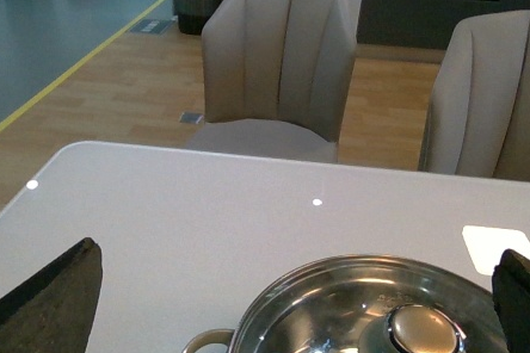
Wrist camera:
How far into the scene is the pot seen at (361,346), counting from the camera? [inches] -> 11.6 inches from the camera.
how to center the jaws on the pot seen at (361,346)? left or right, up or down, how much
[inches] -> Move 2.3 inches to the right and 7.1 inches down to align with the pot seen at (361,346).
